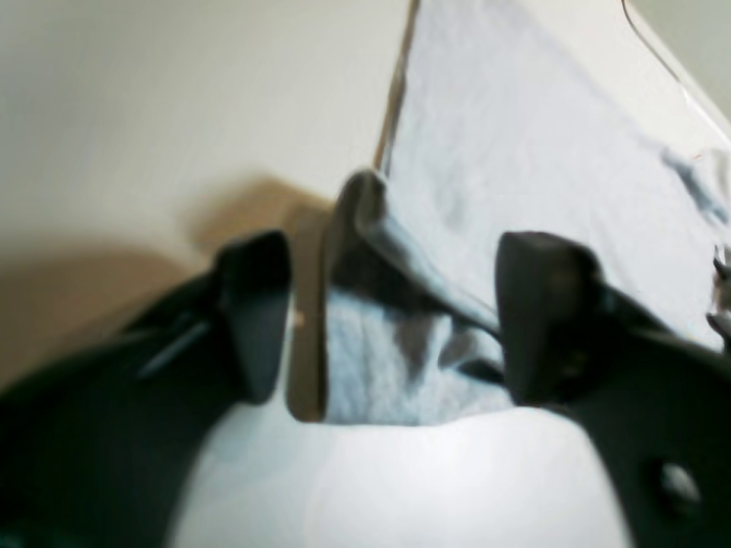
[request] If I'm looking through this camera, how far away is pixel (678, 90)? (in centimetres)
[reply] Pixel (678, 90) sits about 53.0 cm away.
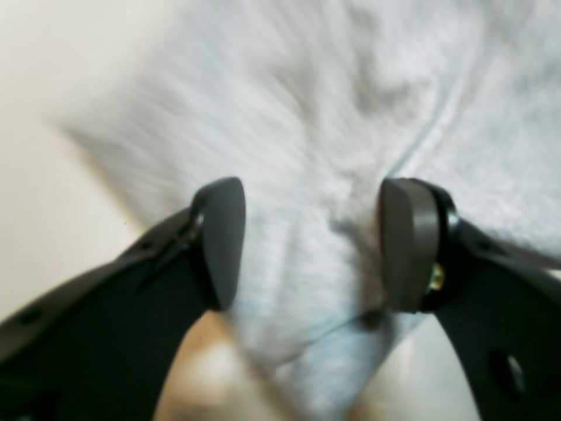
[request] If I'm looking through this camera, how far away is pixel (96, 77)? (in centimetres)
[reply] Pixel (96, 77) sits about 15.1 cm away.
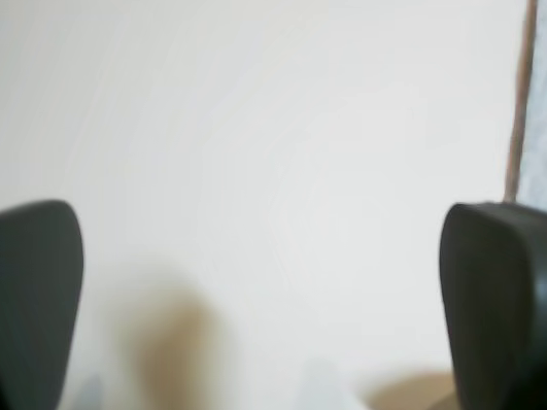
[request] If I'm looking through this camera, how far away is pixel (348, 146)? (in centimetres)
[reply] Pixel (348, 146) sits about 23.8 cm away.
